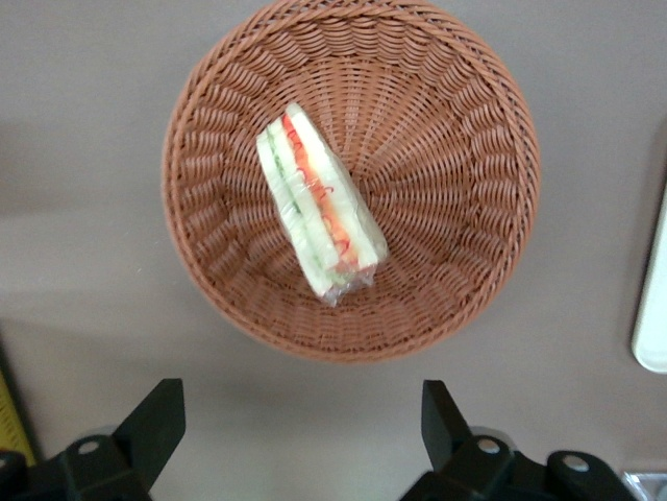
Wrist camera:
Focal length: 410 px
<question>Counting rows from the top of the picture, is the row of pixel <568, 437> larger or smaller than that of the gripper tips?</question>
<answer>larger</answer>
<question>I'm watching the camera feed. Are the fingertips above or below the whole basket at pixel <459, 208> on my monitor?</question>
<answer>below</answer>
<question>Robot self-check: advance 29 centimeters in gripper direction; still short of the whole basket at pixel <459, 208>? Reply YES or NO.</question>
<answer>NO</answer>
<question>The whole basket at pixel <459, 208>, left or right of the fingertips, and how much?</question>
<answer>4.8 inches to the right</answer>
